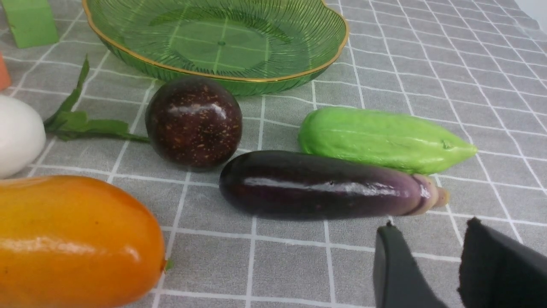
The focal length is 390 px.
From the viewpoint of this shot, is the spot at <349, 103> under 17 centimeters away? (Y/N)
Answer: N
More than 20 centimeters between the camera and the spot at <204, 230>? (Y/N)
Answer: Y
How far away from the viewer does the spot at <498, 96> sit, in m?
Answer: I'd estimate 0.423 meters.
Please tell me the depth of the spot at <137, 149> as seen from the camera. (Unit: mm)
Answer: About 282 millimeters.
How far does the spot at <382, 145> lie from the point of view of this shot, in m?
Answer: Roughly 0.273 meters from the viewpoint.
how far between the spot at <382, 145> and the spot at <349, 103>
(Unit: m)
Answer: Close to 0.107 meters.
